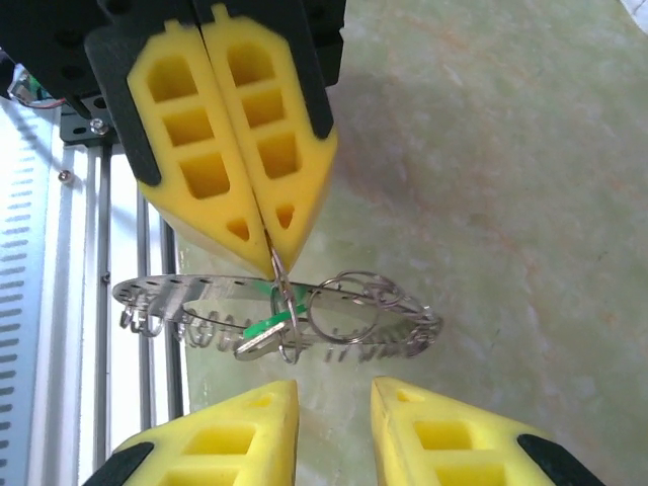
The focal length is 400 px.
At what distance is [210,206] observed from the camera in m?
0.096

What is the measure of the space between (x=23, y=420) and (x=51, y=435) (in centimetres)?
2.2

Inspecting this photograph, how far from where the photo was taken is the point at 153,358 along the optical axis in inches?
10.88

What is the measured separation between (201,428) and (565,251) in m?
0.328

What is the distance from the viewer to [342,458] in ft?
0.841

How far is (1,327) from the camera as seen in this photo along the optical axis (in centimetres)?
27.9

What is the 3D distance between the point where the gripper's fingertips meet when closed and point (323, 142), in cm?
6.3

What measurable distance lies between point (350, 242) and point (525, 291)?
140mm

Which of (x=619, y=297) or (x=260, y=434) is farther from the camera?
(x=619, y=297)

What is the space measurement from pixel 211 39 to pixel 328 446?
0.812 ft

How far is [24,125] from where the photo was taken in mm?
341

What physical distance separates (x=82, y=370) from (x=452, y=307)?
26.8cm

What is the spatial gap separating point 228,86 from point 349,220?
228 millimetres

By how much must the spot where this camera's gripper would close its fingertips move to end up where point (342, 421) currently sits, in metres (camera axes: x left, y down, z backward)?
(-0.009, 0.083, -0.172)

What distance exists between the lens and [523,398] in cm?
27.4

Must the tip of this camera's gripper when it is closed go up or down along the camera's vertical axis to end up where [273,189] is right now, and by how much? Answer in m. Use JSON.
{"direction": "up", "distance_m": 0.050}

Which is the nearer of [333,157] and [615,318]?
[333,157]

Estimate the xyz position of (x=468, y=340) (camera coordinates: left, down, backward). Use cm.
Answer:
(-10.4, 7.1, -28.8)

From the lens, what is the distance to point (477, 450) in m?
0.061

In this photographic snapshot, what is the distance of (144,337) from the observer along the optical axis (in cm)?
28.2

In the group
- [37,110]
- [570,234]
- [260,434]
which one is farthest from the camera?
[37,110]

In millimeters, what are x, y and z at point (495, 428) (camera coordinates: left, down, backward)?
(-28, 31, -66)

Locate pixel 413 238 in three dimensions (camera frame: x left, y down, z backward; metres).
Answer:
(-0.069, -0.004, -0.315)

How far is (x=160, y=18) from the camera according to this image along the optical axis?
0.094m

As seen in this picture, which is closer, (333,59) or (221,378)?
(333,59)

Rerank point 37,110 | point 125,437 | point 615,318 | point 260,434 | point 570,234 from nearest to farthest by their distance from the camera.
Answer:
1. point 260,434
2. point 125,437
3. point 615,318
4. point 570,234
5. point 37,110

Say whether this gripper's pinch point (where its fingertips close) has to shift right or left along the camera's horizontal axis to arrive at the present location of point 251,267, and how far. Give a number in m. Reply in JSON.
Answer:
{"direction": "left", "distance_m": 0.021}
